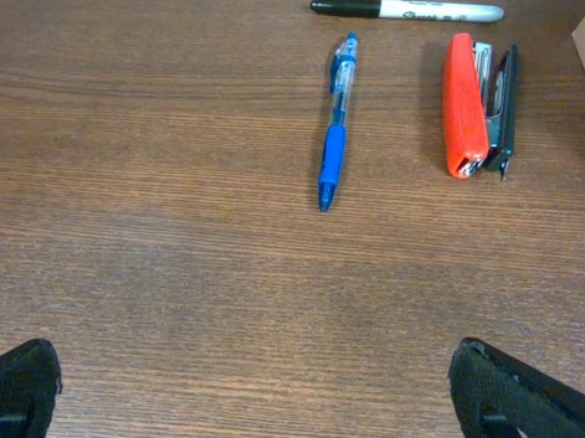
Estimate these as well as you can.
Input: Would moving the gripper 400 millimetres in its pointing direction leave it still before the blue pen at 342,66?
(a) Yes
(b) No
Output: (b)
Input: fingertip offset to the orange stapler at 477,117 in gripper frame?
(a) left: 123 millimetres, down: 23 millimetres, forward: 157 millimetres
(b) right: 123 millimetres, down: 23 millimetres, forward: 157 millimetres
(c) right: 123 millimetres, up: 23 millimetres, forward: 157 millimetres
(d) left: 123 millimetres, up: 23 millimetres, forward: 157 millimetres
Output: (c)
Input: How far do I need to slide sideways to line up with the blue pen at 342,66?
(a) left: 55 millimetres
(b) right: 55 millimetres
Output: (b)
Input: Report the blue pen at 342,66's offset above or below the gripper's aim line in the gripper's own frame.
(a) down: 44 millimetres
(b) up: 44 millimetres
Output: (b)
